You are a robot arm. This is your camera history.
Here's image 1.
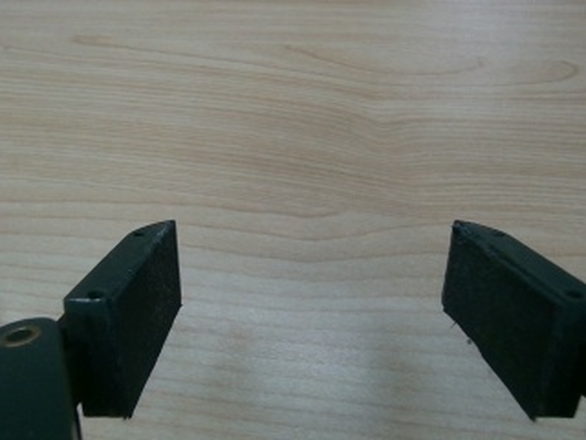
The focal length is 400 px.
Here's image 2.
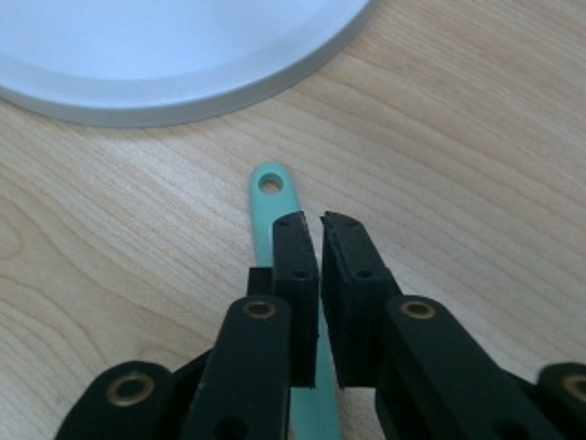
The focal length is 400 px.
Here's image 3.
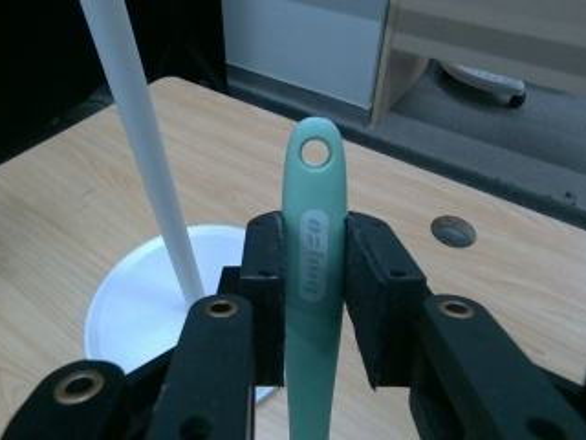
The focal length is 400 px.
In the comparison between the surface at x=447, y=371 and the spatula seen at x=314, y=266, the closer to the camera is the surface at x=447, y=371.
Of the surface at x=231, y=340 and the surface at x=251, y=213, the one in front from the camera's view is the surface at x=231, y=340.
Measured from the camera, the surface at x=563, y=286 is 403 mm away.
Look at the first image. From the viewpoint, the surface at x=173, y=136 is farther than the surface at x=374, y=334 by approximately 43 mm.
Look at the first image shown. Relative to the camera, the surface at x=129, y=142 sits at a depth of 175 mm.
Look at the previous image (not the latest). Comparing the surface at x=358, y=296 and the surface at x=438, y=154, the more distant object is the surface at x=438, y=154.
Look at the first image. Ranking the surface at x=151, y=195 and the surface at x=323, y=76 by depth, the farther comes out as the surface at x=323, y=76.
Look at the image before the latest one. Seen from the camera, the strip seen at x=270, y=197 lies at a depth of 133 mm.
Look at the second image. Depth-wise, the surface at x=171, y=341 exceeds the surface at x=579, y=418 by 71 mm.
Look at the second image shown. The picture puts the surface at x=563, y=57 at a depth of 156 mm.
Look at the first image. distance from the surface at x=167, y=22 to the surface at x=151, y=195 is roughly 113 mm
